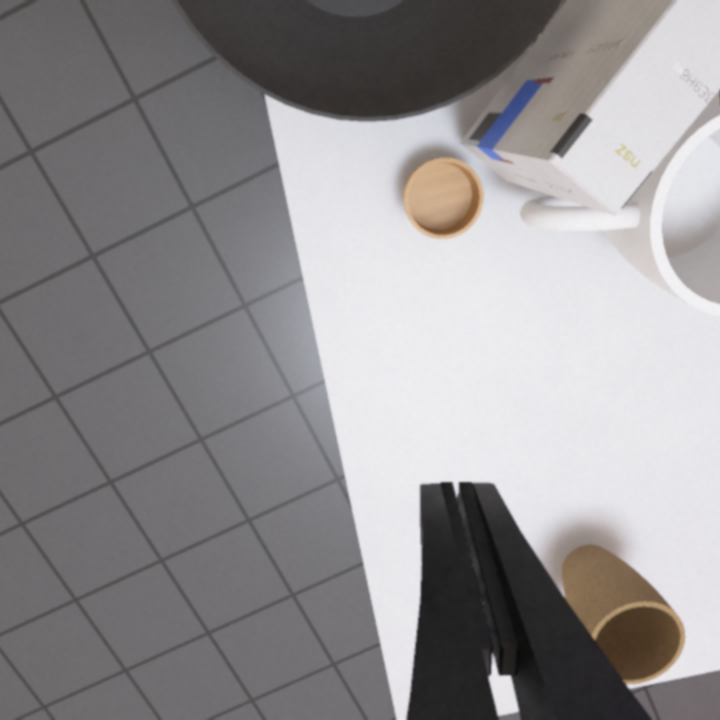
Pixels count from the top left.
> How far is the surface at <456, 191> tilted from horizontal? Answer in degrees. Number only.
0
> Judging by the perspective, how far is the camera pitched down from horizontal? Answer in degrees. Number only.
71
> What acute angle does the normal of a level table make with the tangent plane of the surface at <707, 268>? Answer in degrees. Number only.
8
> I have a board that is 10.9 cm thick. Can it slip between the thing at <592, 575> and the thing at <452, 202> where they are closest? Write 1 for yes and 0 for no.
1
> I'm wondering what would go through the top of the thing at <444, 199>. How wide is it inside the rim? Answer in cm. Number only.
3.3
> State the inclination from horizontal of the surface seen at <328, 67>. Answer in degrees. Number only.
53
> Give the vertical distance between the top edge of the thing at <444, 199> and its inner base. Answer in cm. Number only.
1.1
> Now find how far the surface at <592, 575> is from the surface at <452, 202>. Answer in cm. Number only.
20.3
